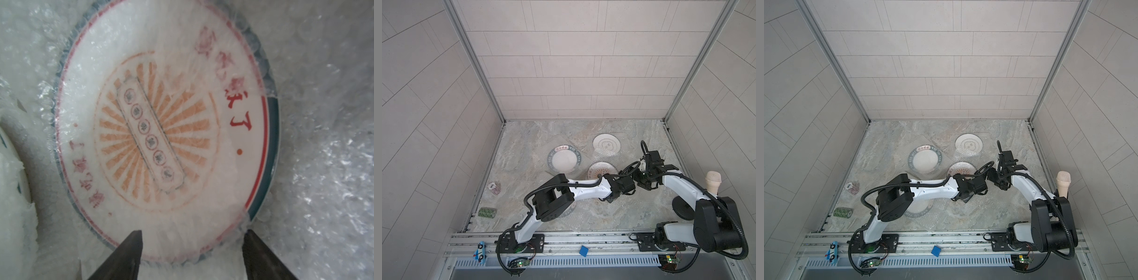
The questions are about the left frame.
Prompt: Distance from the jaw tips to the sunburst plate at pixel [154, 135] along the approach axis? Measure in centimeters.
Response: 4.4 centimeters.

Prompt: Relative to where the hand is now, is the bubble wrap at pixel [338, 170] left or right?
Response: Right.

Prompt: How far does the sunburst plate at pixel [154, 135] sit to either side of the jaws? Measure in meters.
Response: Left 0.031 meters.

